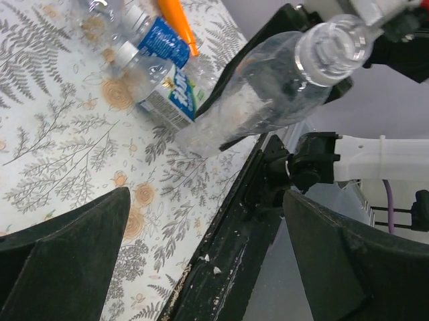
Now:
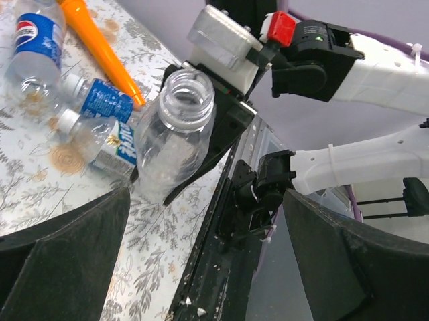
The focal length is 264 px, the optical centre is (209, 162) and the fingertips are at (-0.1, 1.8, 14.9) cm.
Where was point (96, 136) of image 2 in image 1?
[152, 75]
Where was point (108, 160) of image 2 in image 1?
[159, 103]
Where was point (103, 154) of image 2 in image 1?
[156, 95]
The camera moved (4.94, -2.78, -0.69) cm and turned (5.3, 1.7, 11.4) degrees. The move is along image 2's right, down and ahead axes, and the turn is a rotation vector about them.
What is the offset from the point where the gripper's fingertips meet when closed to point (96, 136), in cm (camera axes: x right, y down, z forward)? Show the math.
Match in image 1: (152, 75)
Lens distortion: small
With the camera's turn undone = (152, 75) rotated by (-5.3, -1.7, -11.4) degrees = (132, 114)
Parallax in x = 132 - 96 = 36 px
Pixels from centre = 132 - 209 = -77 px
Depth = (focal length * move right - pixels from centre * move ahead) / parallax = (264 * 4.94 - (-77) * (-0.69)) / 36 = (1304.16 - 53.13) / 36 = 1251.03 / 36 = 34.8 cm
Right of the camera: about -15.0 cm
Down from the camera: about -3.5 cm
From the fingertips = (right, down, depth) - fingertips = (-15.0, -3.5, 34.8) - (-0.1, 1.8, 14.9) = (-14.9, -5.3, 19.9) cm
Would closing now pinch that exact spot? no
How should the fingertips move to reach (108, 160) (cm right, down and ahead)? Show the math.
Match in image 1: (159, 103)
Lens distortion: small
With the camera's turn undone = (159, 103) rotated by (-5.3, -1.7, -11.4) degrees = (143, 139)
Parallax in x = 143 - 108 = 35 px
Pixels from centre = 143 - 209 = -66 px
Depth = (focal length * move right - pixels from centre * move ahead) / parallax = (264 * 4.94 - (-66) * (-0.69)) / 35 = (1304.16 - 45.54) / 35 = 1258.62 / 35 = 36.0 cm
Right of the camera = (x - centre x) * depth / focal length = (108 - 209) * 36.0 / 264 = -13.8 cm
Down from the camera = (y - centre y) * depth / focal length = (160 - 162) * 36.0 / 264 = -0.3 cm
From the fingertips = (right, down, depth) - fingertips = (-13.8, -0.3, 36.0) - (-0.1, 1.8, 14.9) = (-13.7, -2.1, 21.1) cm
Would closing now pinch that exact spot? no
